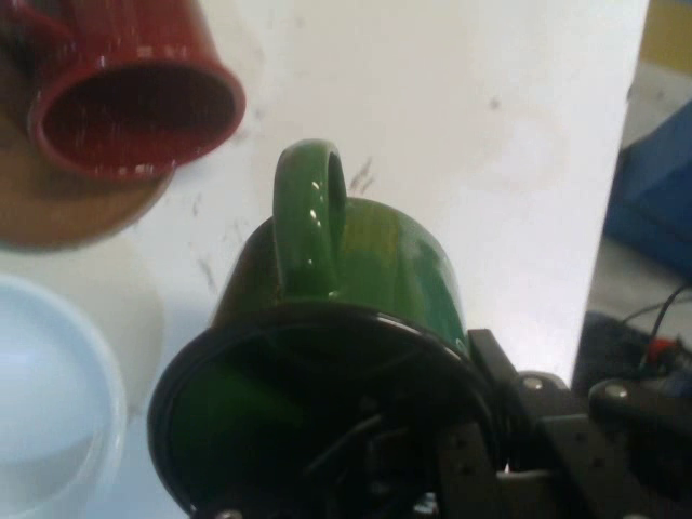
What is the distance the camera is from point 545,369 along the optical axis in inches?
15.25

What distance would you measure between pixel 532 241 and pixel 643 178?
0.979 meters

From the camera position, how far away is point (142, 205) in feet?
1.253

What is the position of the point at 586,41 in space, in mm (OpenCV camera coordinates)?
(163, -148, 449)

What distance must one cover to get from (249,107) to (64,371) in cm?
18.9

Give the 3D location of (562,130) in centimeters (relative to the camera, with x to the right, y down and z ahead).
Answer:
(14.1, -8.4, 43.0)

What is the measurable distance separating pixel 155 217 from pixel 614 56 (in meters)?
0.321

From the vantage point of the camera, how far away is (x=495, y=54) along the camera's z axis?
440mm

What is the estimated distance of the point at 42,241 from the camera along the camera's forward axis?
0.370 meters

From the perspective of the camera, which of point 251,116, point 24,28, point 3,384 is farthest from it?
point 251,116

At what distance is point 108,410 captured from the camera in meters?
0.312

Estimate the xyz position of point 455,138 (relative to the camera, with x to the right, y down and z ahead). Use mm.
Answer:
(69, -77, 420)

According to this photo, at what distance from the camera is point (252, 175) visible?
0.399 meters

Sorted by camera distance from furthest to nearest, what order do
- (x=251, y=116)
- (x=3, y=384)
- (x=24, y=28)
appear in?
(x=251, y=116)
(x=3, y=384)
(x=24, y=28)

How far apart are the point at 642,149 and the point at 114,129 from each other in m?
1.226

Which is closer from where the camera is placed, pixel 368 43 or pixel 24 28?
pixel 24 28

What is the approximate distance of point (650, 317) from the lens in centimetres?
132.7

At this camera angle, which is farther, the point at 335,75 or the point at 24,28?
the point at 335,75

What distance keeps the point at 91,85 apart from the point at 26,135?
51 millimetres

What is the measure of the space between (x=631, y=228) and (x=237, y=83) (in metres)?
1.209

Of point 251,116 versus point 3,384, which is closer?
point 3,384

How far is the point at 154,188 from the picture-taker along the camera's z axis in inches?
15.18

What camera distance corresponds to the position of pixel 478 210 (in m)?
0.409
